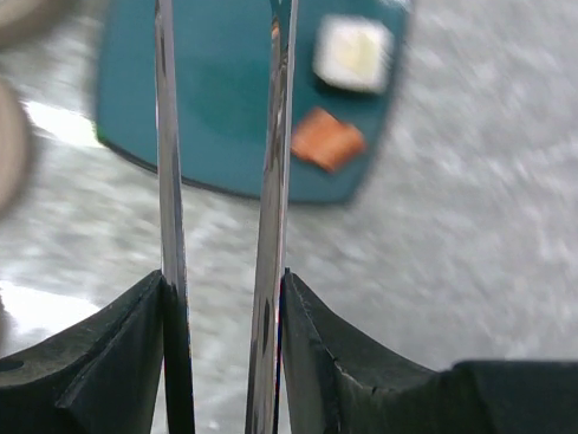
- how far left or right do the fingers have to go to be in line with the teal plate at 221,6
Measure in metres. Number only. Positive means right.
= -0.008
- how far left or right do the fingers have to go to be in line with the white cube at 355,45
Measure in metres. Number only. Count right as positive.
= 0.073
- how far forward along the gripper's axis is the white cube at 355,45 relative to the finger tips
Measure in metres. Number only.
= 0.179
